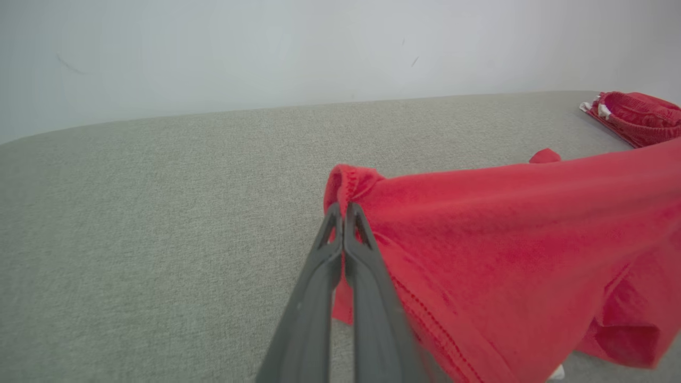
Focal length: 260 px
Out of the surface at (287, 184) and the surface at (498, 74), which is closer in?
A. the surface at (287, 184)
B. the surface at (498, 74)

A.

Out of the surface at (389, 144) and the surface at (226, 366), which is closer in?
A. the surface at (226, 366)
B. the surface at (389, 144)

A.

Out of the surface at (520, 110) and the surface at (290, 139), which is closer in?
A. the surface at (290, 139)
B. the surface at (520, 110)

A.

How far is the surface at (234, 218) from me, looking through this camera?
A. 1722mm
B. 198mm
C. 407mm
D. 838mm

B.

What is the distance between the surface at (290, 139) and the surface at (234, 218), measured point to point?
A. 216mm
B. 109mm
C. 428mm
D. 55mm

B.

